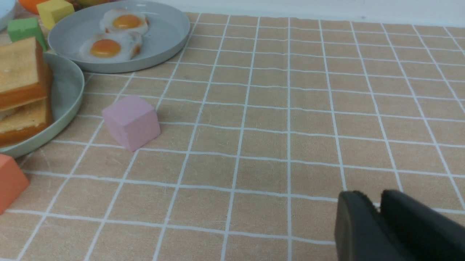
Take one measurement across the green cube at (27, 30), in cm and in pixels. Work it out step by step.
Physical span ≈ 4.6 cm
Edges: (8, 25), (43, 35)
Apparent span = sqrt((43 - 8)^2 + (35 - 25)^2) = 36 px
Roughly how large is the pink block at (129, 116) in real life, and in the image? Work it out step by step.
Physical span ≈ 4.8 cm
Edges: (120, 100), (145, 144)
Apparent span = sqrt((145 - 120)^2 + (144 - 100)^2) = 51 px
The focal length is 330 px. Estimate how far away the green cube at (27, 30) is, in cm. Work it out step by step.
Depth = focal length * physical span / apparent span = 330 * 4.6 / 36 = 42.2 cm
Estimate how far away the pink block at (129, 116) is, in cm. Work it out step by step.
Depth = focal length * physical span / apparent span = 330 * 4.8 / 51 = 31.1 cm
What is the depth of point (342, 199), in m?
0.103
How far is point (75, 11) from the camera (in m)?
0.516
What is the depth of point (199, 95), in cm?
38.5
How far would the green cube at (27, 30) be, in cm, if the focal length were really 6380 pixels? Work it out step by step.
Depth = focal length * physical span / apparent span = 6380 * 4.6 / 36 = 815.2 cm
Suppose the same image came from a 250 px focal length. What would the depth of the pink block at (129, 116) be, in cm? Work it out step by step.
Depth = focal length * physical span / apparent span = 250 * 4.8 / 51 = 23.5 cm
